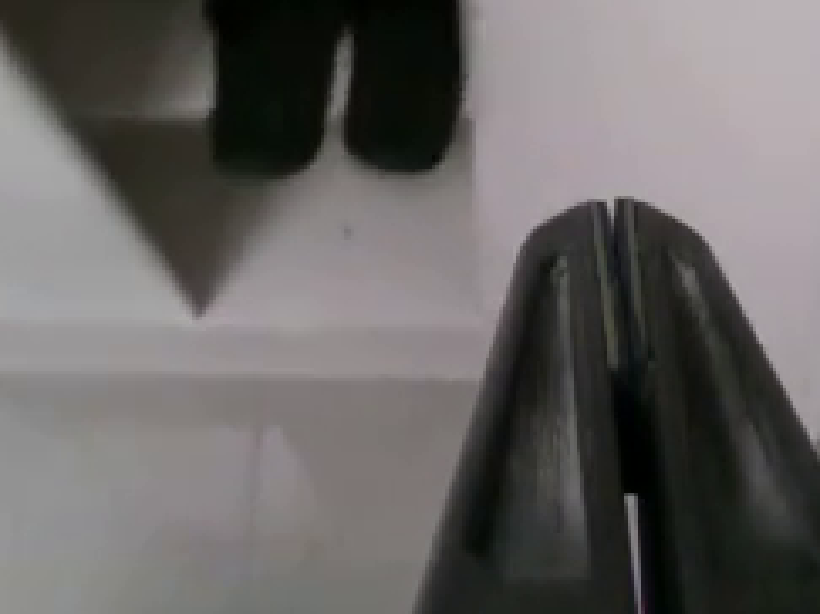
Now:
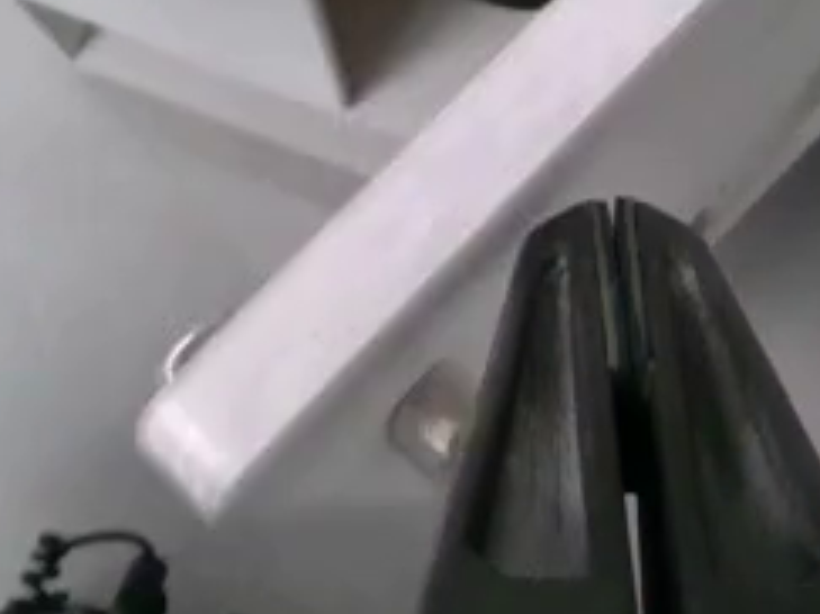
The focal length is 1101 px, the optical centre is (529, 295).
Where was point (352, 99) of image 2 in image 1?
[203, 312]
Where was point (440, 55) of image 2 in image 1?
[261, 248]
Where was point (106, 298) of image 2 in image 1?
[49, 555]
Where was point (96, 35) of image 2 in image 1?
out of view
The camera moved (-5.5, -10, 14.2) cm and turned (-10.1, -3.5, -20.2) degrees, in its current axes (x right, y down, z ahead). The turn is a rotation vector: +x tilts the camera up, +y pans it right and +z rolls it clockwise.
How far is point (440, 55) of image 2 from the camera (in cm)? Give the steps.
In image 1: (261, 248)
Lens distortion: small
Without the rotation = (261, 248) rotated by (10.1, 3.5, 20.2) degrees = (391, -25)
Disparity in y = -25 − 55 = -80 px
Pixels from centre = -25 − 295 = -320 px
Depth = (focal length × move down − pixels from centre × move ahead) ÷ disparity = (1101 × (-10) − (-320) × 14.2) ÷ (-80) = (-11010 − (-4544)) ÷ (-80) = -6466 ÷ (-80) = 80.8 cm
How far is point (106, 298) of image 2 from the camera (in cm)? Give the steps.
In image 1: (49, 555)
Lens distortion: small
Without the rotation = (49, 555) rotated by (10.1, 3.5, 20.2) degrees = (107, 194)
Disparity in y = 194 − 298 = -104 px
Pixels from centre = 194 − 295 = -101 px
Depth = (focal length × move down − pixels from centre × move ahead) ÷ disparity = (1101 × (-10) − (-101) × 14.2) ÷ (-104) = (-11010 − (-1434.2)) ÷ (-104) = -9575.8 ÷ (-104) = 92.1 cm
